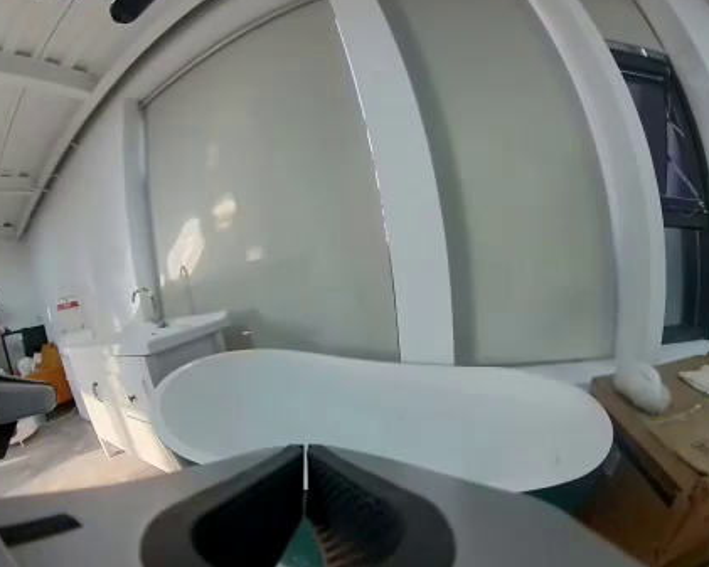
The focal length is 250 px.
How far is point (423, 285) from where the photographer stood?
969 millimetres

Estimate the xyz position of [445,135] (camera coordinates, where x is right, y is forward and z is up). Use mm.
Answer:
(398, 1034, 628)

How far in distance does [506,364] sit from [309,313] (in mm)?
932

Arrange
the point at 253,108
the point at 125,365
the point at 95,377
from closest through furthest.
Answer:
the point at 125,365
the point at 95,377
the point at 253,108

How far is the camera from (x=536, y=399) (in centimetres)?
68.3

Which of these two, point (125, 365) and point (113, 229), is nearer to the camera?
point (125, 365)

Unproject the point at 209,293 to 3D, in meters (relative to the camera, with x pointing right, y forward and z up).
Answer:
(-0.847, 1.351, -0.044)

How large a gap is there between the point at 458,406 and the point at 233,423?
2.575 ft

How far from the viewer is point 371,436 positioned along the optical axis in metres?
0.866

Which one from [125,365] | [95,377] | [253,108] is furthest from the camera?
[253,108]

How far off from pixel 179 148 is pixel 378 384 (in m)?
1.796

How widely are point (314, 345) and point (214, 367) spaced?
518 millimetres

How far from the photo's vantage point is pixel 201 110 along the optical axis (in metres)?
1.283

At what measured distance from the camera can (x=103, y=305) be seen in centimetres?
145.7

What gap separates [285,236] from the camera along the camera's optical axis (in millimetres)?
1227

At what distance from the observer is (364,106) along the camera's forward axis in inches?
38.88

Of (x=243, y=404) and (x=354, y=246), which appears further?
(x=354, y=246)

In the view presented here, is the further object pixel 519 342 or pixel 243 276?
pixel 243 276

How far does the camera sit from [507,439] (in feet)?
2.236

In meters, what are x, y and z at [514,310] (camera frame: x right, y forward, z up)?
(0.674, 1.021, -0.096)

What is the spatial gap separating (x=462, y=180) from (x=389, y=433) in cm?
103.3

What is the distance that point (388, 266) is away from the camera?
1.138 metres

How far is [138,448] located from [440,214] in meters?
1.715
